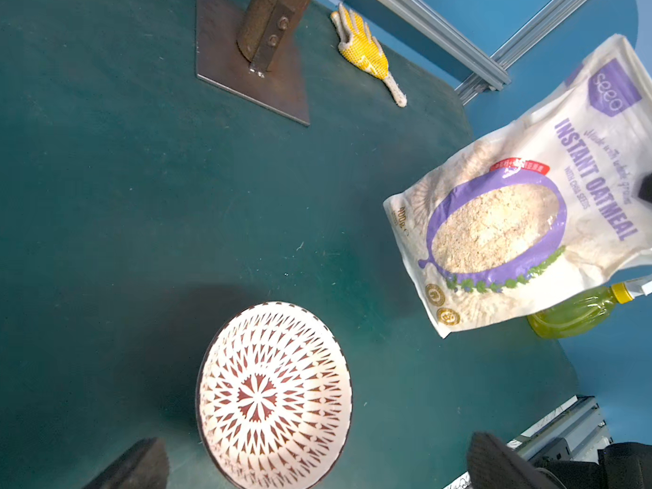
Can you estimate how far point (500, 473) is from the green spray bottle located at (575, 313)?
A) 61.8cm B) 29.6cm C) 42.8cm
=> A
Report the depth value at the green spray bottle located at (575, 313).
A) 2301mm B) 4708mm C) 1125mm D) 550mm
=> D
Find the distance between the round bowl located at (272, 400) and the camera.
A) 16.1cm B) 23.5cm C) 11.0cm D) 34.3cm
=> B
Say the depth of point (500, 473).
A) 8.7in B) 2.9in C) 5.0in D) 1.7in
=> B
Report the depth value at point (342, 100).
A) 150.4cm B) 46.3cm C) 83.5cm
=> B
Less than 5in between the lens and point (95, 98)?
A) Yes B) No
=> B
